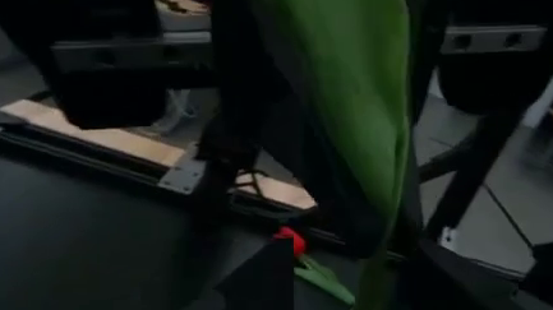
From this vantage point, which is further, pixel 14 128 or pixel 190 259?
pixel 14 128

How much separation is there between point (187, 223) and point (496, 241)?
292.8 cm

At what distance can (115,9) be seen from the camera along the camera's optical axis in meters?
0.132

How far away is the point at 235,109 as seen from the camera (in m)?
0.141

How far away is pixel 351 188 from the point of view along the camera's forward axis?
10.2 centimetres

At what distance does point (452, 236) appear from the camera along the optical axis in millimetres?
624

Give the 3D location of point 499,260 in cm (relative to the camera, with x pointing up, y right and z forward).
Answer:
(-72.4, 153.3, 264.7)

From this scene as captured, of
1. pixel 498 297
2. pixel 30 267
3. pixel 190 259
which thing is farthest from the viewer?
pixel 190 259

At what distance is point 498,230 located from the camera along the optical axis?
3.092m

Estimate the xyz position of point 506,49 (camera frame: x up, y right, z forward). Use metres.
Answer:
(0.039, 0.085, 0.147)

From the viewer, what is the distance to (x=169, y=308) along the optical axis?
470mm

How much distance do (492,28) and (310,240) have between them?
55.1 centimetres

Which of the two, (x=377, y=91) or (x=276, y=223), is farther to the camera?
(x=276, y=223)

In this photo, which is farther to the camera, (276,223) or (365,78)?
(276,223)

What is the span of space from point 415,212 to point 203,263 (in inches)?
19.26

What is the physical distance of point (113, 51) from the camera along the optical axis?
139mm

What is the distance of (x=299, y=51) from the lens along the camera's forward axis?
0.340 ft

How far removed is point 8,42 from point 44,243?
11.589 ft

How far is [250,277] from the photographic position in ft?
0.258

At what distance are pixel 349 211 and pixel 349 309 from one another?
49.1cm

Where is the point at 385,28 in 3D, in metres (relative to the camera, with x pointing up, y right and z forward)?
(0.030, 0.026, 0.100)

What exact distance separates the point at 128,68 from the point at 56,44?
0.021 m

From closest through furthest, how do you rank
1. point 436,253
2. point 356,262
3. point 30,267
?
point 436,253 < point 30,267 < point 356,262
